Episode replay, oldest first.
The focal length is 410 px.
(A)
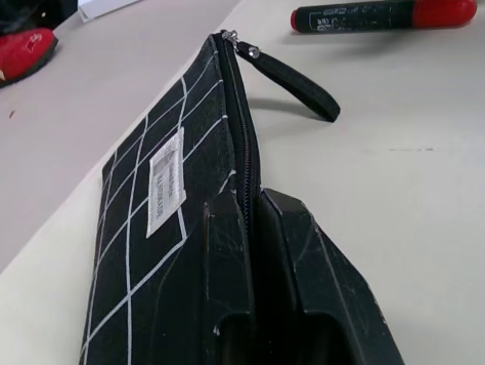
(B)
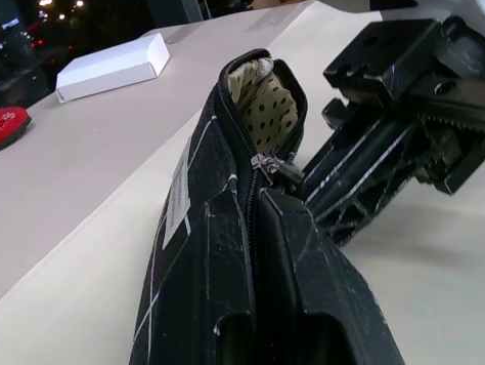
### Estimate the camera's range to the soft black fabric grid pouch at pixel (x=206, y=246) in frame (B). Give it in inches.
approximately 2.7 in

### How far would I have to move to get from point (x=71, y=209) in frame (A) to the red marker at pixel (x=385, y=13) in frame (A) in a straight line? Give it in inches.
approximately 9.8 in

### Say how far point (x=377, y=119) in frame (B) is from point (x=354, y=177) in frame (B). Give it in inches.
approximately 0.9 in

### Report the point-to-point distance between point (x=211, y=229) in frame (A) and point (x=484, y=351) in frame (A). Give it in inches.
approximately 4.4 in

